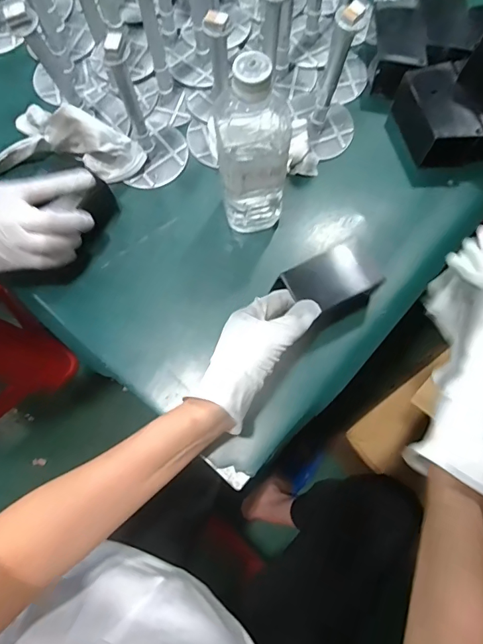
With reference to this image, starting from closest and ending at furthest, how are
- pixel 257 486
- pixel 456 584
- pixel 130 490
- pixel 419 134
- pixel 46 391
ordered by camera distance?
pixel 456 584
pixel 130 490
pixel 419 134
pixel 257 486
pixel 46 391

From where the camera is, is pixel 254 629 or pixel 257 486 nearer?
pixel 254 629

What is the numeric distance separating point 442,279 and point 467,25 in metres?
0.346

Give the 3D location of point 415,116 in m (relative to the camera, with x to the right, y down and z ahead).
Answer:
(0.207, -0.245, 0.501)

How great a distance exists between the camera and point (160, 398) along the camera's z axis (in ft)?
1.489

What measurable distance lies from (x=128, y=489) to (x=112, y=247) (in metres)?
0.272

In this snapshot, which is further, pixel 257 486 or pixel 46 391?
pixel 46 391

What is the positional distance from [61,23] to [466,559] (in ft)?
2.444

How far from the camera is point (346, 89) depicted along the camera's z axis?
1.808ft

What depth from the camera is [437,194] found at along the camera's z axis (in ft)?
1.662

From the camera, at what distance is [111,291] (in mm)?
483

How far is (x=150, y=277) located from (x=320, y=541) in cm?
49.5

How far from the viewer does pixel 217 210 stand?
50.4cm

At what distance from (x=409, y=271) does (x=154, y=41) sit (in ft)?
1.272

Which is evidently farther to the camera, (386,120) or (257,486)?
(257,486)

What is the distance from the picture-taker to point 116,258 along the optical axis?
492 mm

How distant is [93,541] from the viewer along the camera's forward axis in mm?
369

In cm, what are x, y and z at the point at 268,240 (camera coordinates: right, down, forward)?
(3.1, -9.5, 49.1)

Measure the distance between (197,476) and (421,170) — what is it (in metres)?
0.463

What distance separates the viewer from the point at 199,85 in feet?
1.800

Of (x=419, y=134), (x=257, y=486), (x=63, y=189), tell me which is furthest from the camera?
(x=257, y=486)

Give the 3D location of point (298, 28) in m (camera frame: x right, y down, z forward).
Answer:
(0.078, -0.399, 0.575)

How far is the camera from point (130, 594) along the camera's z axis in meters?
0.413
